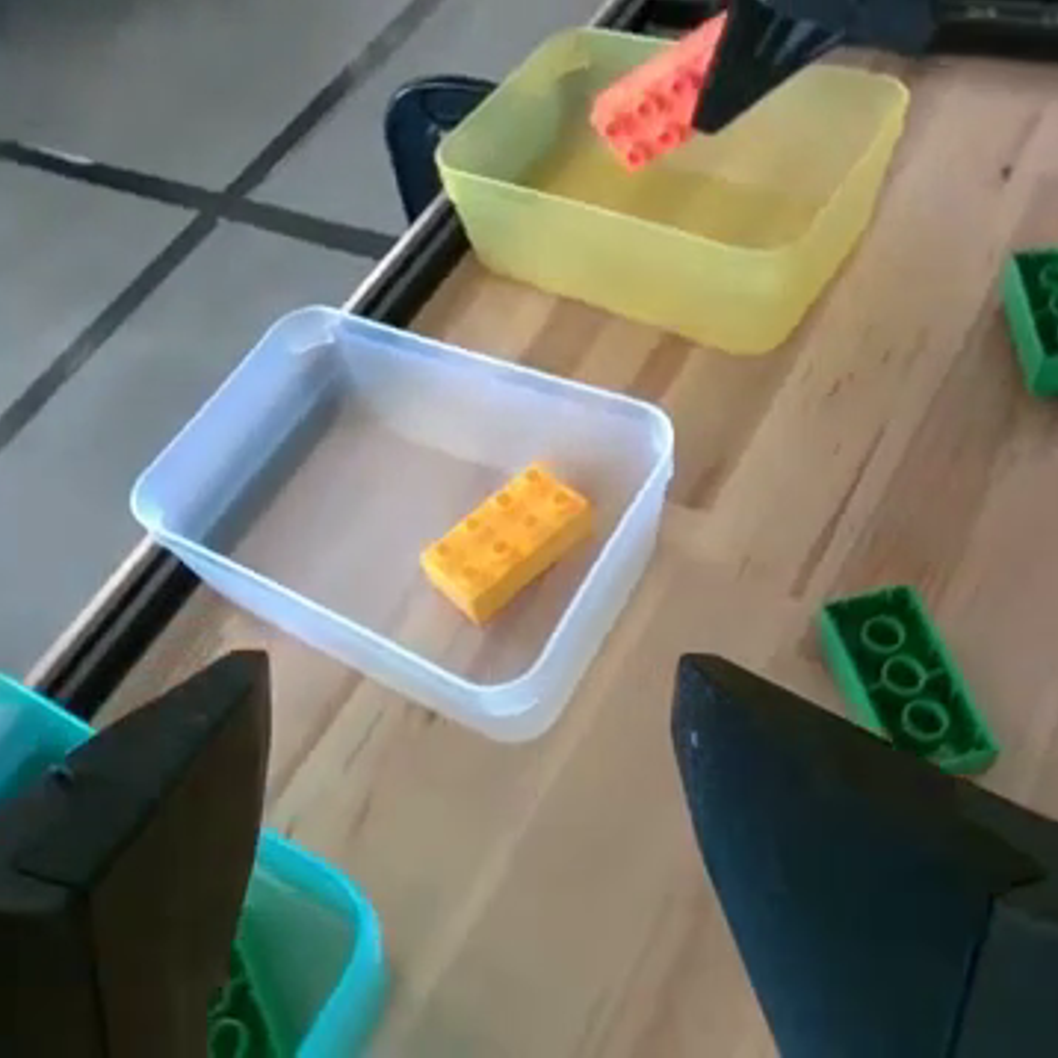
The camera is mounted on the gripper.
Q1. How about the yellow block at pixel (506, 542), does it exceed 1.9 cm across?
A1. Yes

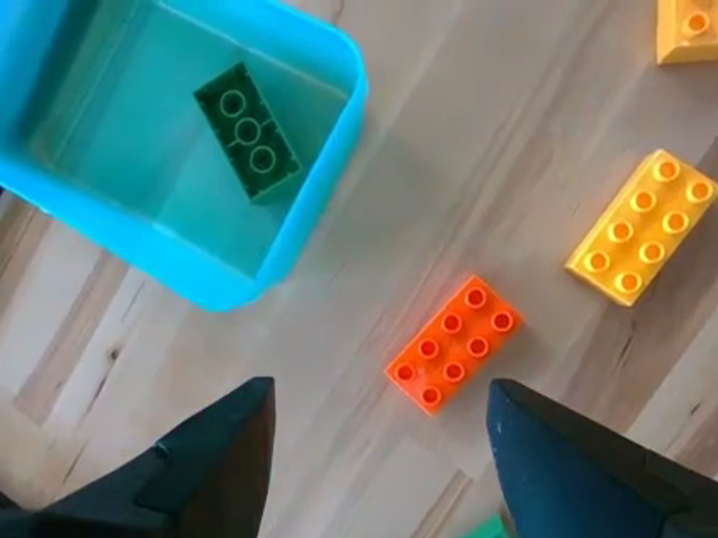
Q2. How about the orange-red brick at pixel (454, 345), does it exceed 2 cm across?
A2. Yes

